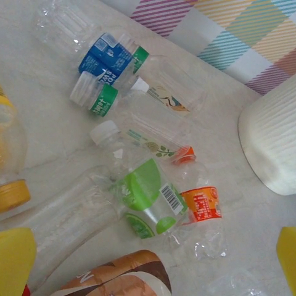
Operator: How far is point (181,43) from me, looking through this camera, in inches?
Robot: ~20.5 inches.
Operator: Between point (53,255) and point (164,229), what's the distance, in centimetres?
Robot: ~11.4 centimetres.
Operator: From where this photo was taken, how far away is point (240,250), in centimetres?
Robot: ~37.9 centimetres.
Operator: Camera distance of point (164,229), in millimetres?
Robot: ~256 millimetres.
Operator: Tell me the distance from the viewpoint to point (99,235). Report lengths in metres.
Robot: ~0.267 metres.
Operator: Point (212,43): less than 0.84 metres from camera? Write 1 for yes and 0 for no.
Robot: 1
